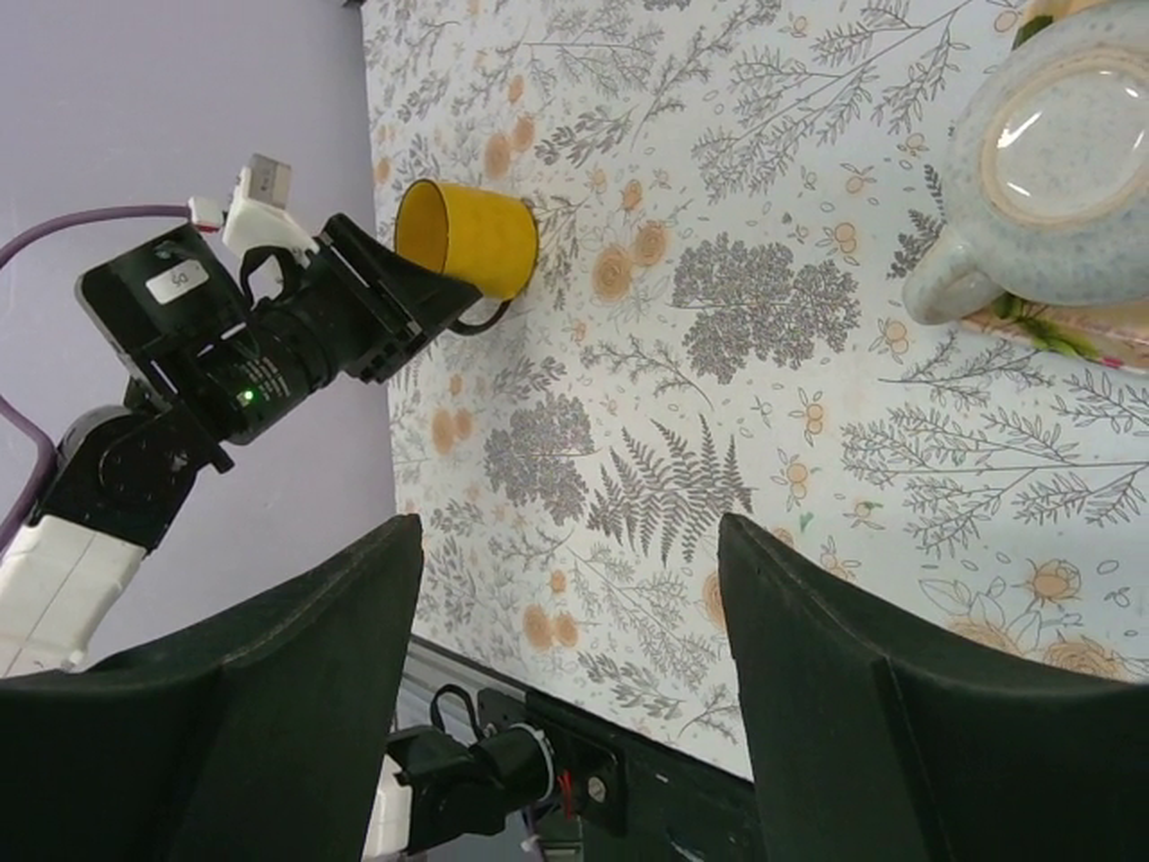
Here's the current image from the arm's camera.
The yellow mug at pixel (473, 234) has a depth from the camera of 51.8cm.
At its longest, the yellow mug at pixel (473, 234) measures roughly 11.5cm.
